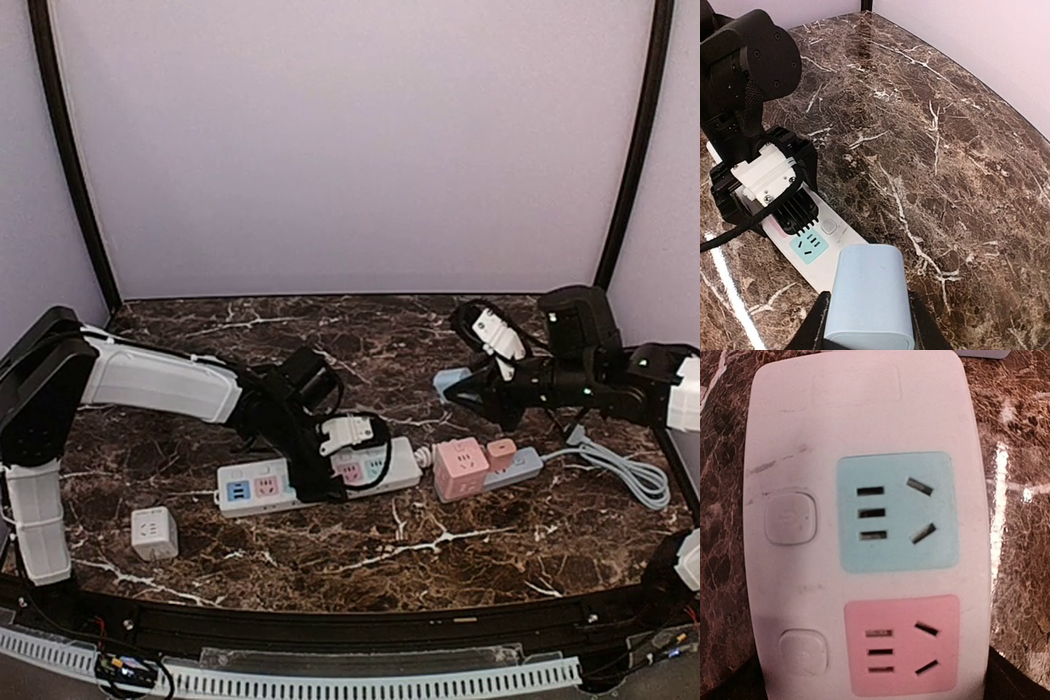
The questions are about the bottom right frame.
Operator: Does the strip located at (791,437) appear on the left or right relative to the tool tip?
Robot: left
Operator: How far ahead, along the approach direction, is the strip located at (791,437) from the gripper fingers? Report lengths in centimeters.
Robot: roughly 1.4 centimeters
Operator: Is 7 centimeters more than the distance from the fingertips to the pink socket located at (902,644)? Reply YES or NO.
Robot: YES
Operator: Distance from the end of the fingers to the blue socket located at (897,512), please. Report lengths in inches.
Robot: roughly 2.5 inches
